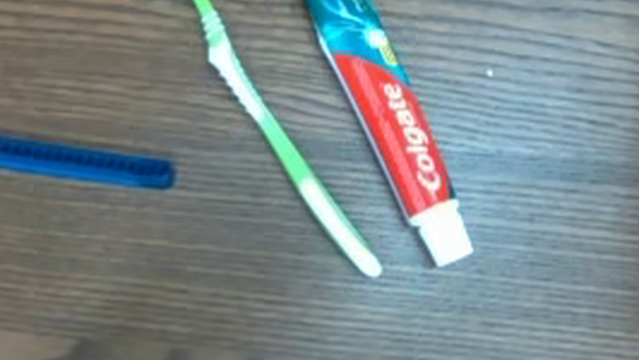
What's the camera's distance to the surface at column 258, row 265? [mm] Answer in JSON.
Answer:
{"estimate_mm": 326}
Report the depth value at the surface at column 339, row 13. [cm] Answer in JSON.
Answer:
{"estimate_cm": 31.9}
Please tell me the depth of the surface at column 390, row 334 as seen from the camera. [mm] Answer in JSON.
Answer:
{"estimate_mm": 323}
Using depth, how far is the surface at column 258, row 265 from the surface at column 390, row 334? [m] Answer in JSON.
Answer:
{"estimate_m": 0.061}
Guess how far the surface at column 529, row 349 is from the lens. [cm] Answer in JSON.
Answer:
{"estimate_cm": 32.2}
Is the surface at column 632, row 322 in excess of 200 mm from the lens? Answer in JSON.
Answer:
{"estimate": true}
